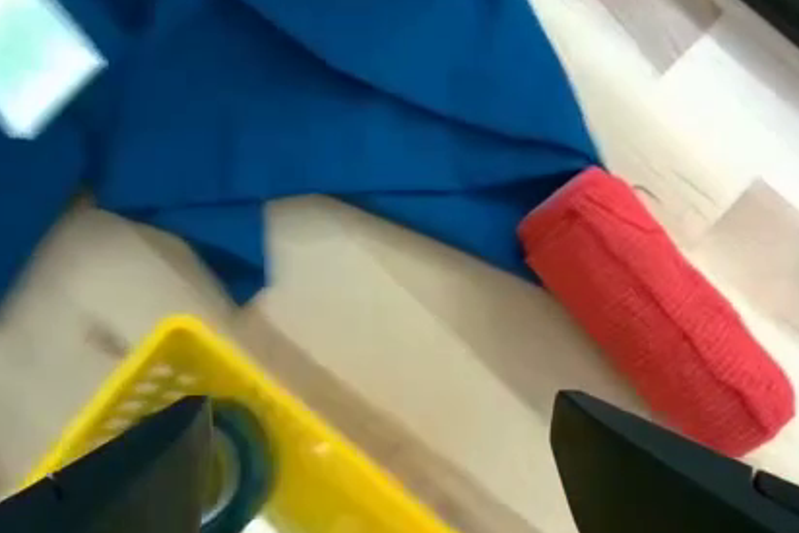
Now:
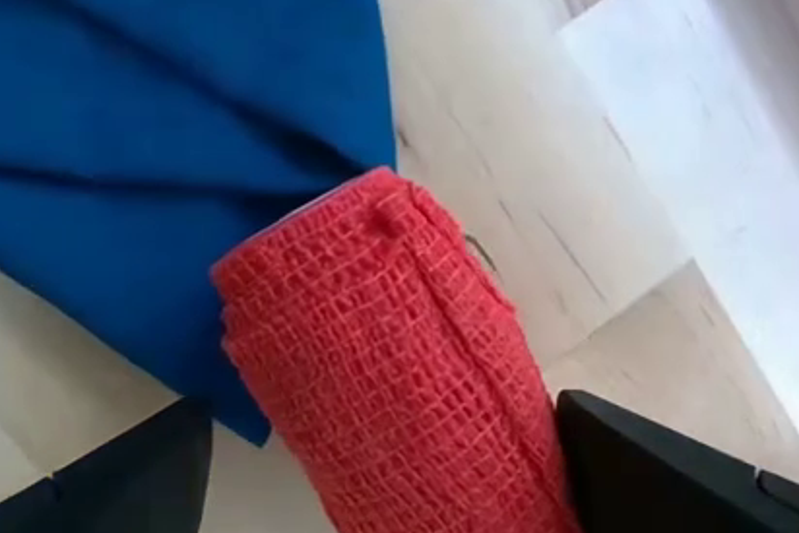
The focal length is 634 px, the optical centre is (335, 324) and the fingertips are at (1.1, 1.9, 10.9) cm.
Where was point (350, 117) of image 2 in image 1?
[572, 135]
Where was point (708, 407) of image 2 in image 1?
[791, 246]
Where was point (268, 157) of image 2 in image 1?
[540, 160]
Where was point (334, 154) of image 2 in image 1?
[571, 150]
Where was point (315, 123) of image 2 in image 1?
[560, 141]
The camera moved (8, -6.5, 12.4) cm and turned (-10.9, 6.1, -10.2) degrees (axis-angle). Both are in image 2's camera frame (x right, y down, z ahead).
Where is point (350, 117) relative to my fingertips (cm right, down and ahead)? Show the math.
Match in image 1: (572, 135)
Lens distortion: small
Corrected for the turn = (572, 135) rotated by (10.9, -6.1, 10.2) degrees = (553, 47)
Parallax in x = 553 - 350 = 203 px
Pixels from centre = 553 - 335 = 218 px
Depth = (focal length · move right - pixels from centre · move ahead) / parallax = (634 · 8 - 218 · 12.4) / 203 = (5072 - 2703.2) / 203 = 2368.8 / 203 = 11.7 cm
Right of the camera = (x - centre x) · depth / focal length = (350 - 335) · 11.7 / 634 = 0.3 cm
Down from the camera = (y - centre y) · depth / focal length = (117 - 324) · 11.7 / 634 = -3.8 cm
Offset = (right, down, depth) - fingertips = (0.3, -3.8, 11.7) - (1.1, 1.9, 10.9) = (-0.8, -5.7, 0.8) cm
Between the fingers? no
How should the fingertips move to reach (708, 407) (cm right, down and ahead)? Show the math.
Match in image 1: (791, 246)
Lens distortion: small
Corrected for the turn = (791, 246) rotated by (10.9, -6.1, 10.2) degrees = (723, 204)
Parallax in y = 204 - 407 = -203 px
Pixels from centre = 204 - 324 = -120 px
Depth = (focal length · move down - pixels from centre · move ahead) / parallax = (634 · (-6.5) - (-120) · 12.4) / (-203) = (-4121 - (-1488)) / (-203) = -2633 / (-203) = 13.0 cm
Right of the camera = (x - centre x) · depth / focal length = (708 - 335) · 13.0 / 634 = 7.6 cm
Down from the camera = (y - centre y) · depth / focal length = (407 - 324) · 13.0 / 634 = 1.7 cm
Offset = (right, down, depth) - fingertips = (7.6, 1.7, 13.0) - (1.1, 1.9, 10.9) = (6.5, -0.2, 2.1) cm
Between the fingers? no
